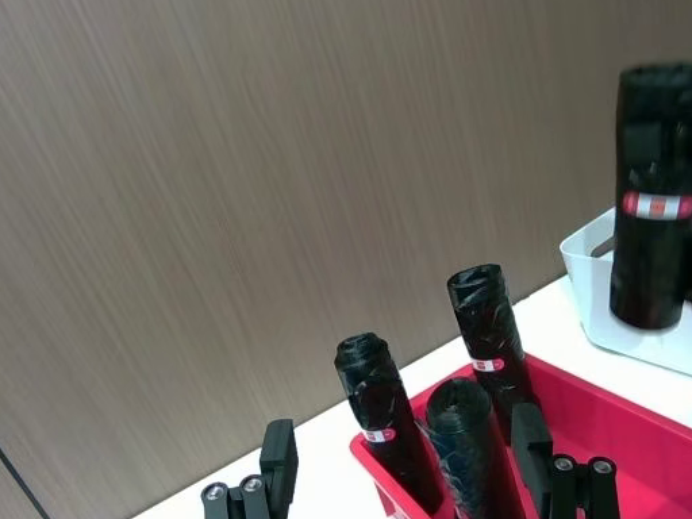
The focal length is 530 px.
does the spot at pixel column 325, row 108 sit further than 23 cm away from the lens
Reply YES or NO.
YES
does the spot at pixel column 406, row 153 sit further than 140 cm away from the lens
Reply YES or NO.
NO
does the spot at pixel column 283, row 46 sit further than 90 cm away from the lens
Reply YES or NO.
NO
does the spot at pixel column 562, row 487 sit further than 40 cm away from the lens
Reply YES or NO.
NO
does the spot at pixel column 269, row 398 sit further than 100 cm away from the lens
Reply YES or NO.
NO
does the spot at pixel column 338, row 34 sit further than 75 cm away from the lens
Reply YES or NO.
NO
